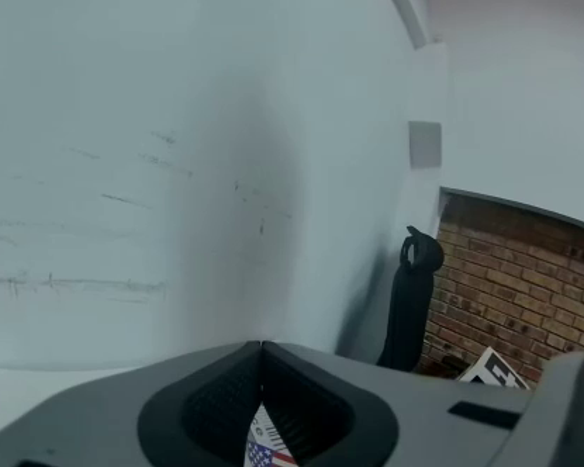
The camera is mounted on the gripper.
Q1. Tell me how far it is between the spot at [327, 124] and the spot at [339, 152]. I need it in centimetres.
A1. Around 8.5 centimetres, point to point.

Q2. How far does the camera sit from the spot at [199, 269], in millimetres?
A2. About 310 millimetres.

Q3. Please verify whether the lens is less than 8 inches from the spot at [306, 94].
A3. No

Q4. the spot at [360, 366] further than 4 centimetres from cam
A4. Yes

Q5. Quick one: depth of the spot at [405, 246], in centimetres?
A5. Roughly 85.9 centimetres.

